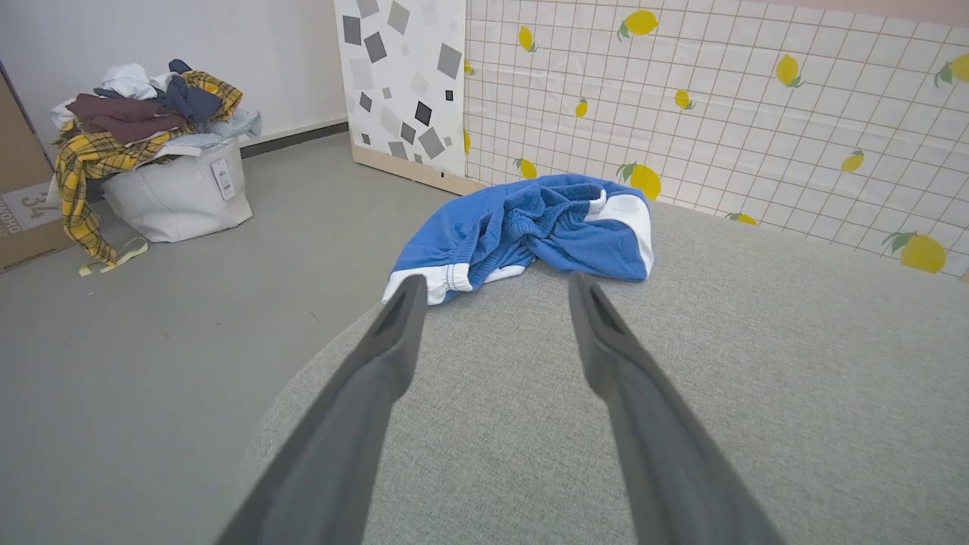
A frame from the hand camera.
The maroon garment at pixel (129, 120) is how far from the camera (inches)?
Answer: 33.4 in
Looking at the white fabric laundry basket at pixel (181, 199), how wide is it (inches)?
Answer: 8.5 in
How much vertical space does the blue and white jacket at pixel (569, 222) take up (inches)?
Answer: 2.4 in
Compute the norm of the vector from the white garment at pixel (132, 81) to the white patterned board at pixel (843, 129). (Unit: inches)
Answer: 62.4 in
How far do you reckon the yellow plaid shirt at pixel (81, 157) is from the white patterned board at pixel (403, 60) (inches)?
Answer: 34.0 in
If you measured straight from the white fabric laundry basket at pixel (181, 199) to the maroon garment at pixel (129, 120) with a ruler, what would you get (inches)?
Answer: 8.7 in
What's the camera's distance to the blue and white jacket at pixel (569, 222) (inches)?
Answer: 13.5 in
